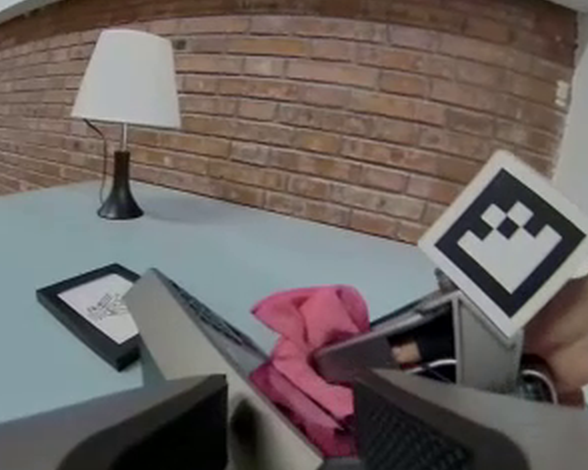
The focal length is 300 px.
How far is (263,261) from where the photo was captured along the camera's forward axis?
0.485m

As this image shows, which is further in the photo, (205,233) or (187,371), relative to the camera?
(205,233)

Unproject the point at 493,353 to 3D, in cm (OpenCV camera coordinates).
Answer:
(9.4, 5.6, 12.4)

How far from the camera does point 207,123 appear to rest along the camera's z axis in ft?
2.563

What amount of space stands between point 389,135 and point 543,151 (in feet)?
1.235

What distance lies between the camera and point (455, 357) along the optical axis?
153 mm

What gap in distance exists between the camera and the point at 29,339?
20.9 cm

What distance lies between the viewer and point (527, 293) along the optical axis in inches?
4.53

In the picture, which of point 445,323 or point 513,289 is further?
point 445,323

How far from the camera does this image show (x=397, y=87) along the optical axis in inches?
25.47

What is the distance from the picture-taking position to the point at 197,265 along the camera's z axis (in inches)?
16.69

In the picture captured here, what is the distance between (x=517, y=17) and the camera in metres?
0.526

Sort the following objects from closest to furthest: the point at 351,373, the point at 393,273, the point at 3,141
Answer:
the point at 351,373
the point at 393,273
the point at 3,141

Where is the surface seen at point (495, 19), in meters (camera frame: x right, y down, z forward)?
(0.478, -0.500, 0.544)

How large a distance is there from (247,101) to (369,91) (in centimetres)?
31.0

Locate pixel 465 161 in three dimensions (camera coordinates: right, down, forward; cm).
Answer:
(40.0, -17.1, 64.7)

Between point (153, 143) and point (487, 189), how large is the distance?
915mm

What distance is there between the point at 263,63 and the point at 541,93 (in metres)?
0.684

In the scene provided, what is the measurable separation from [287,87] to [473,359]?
73.0 centimetres

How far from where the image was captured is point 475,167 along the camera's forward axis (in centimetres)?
64.4

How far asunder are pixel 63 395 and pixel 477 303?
0.274 m

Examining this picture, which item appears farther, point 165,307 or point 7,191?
point 7,191

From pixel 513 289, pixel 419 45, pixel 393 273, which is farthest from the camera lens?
pixel 419 45
